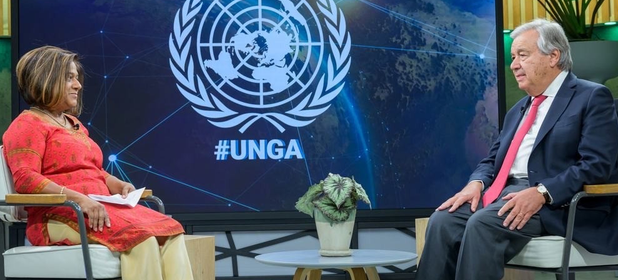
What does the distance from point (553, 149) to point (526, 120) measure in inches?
10.8

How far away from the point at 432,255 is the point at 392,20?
7.66ft

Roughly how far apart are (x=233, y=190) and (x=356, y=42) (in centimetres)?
125

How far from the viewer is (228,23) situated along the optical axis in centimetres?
496

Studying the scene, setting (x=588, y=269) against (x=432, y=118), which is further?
(x=432, y=118)

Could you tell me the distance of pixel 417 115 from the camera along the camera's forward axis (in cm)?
504

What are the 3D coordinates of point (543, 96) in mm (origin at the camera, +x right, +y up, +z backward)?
(1001, 187, -3285)

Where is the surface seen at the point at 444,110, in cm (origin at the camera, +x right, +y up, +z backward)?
(89, 19, -505)

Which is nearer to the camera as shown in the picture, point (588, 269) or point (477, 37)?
point (588, 269)

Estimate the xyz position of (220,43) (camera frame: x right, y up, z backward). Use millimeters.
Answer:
(-578, 627, -4955)

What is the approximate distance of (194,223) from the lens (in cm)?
493

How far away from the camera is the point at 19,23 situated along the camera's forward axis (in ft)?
16.0

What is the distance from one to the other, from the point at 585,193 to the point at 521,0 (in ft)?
12.8

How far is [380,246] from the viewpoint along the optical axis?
505 centimetres

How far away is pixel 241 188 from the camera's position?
4.95 meters

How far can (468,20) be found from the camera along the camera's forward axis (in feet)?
16.7

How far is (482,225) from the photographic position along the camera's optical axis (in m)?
2.88

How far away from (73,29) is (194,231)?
152 centimetres

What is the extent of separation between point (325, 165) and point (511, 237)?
7.18 feet

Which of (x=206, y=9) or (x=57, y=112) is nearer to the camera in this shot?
(x=57, y=112)

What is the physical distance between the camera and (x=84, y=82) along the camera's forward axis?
4.91 m
